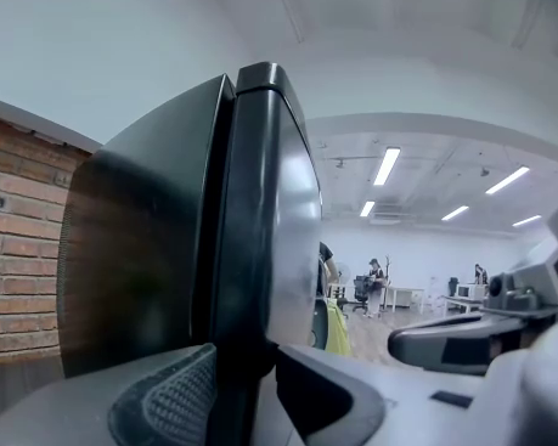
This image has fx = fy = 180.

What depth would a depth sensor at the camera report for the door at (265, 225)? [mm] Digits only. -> 96
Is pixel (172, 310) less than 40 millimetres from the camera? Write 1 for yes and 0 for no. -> 0
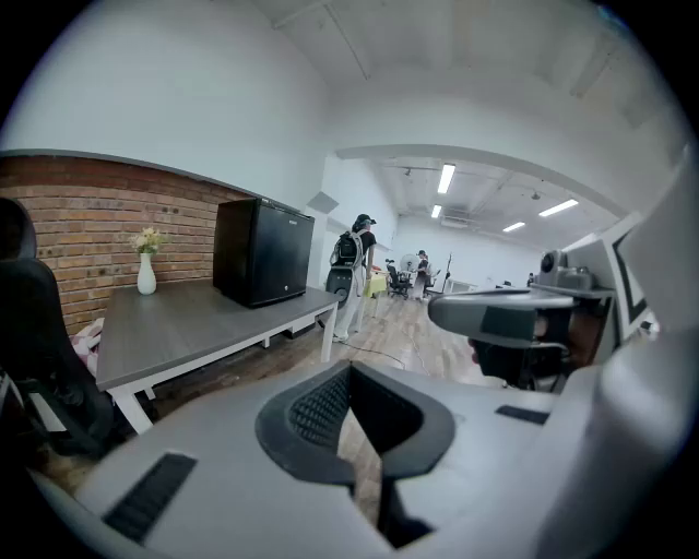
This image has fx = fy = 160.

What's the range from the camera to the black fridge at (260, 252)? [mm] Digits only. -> 666
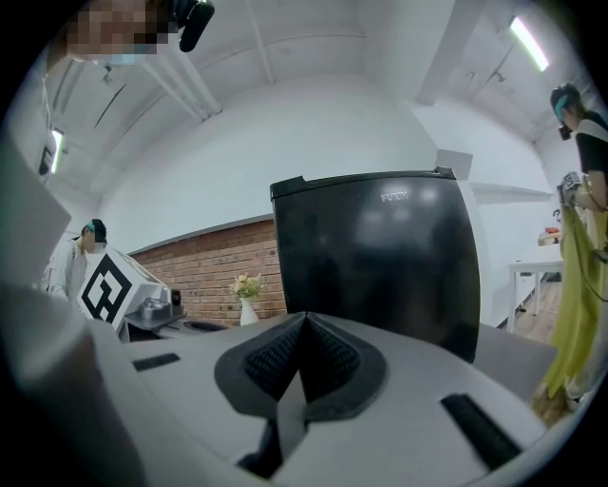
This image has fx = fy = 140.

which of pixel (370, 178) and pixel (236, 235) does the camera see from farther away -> pixel (236, 235)
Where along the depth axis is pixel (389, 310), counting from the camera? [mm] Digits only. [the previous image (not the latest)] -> 3556
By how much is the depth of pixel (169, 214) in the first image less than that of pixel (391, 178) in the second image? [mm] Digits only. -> 3677
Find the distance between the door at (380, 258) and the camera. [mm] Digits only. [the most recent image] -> 207
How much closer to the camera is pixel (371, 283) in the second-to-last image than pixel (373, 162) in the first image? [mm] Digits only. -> 1277
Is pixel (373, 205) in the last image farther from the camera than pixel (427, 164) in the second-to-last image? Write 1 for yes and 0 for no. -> 0
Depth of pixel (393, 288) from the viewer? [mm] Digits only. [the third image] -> 199
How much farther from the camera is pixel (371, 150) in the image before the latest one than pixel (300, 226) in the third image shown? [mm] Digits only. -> 1234
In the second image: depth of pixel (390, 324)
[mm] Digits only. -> 2772
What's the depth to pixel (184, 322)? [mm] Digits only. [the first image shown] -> 85
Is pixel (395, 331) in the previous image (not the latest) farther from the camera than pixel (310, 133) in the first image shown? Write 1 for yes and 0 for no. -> 1
